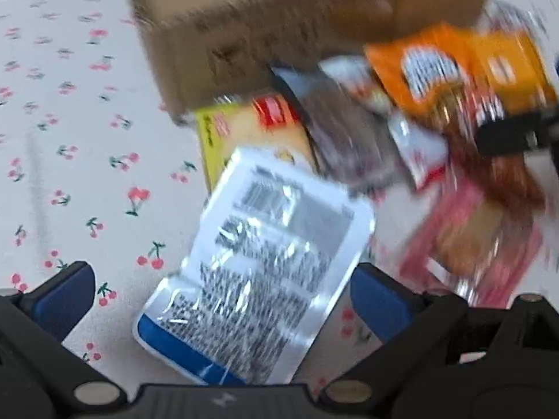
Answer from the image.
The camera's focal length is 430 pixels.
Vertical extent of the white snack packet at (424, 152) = 2.2 cm
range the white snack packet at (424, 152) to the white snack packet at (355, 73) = 6.2 cm
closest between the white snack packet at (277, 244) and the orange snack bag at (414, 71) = The white snack packet
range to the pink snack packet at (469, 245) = 17.9 cm
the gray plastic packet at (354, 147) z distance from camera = 21.3 cm
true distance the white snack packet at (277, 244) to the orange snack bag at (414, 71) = 13.6 cm
